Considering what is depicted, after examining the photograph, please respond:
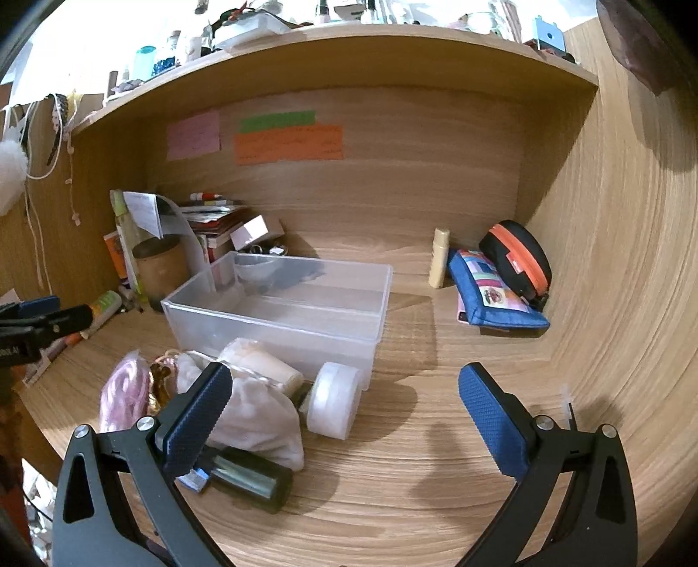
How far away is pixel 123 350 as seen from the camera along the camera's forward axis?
0.29m

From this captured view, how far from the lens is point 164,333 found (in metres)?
0.33

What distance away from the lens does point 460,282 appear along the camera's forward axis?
14.48 inches

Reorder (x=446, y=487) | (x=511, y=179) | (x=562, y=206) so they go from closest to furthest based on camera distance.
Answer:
(x=446, y=487), (x=562, y=206), (x=511, y=179)

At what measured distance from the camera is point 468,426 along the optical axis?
21.4cm

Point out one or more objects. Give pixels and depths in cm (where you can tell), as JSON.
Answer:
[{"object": "white cloth bag", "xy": [257, 414], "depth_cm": 15.9}, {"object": "clear container", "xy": [283, 305]}]

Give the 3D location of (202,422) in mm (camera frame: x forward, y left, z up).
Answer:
(75, 49, -45)

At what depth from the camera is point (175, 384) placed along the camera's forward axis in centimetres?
18.1

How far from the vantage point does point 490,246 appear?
1.199ft

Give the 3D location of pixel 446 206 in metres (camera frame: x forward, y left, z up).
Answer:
(0.426, -0.173, 0.144)

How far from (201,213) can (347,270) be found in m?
0.27

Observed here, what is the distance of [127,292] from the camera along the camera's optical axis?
15.65 inches

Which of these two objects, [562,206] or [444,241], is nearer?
[562,206]

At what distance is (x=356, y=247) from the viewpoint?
0.49 meters

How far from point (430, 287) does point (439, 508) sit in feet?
1.18

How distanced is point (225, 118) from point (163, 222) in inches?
8.75

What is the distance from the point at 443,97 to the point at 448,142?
8.1 centimetres

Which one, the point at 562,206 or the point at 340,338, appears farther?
the point at 562,206
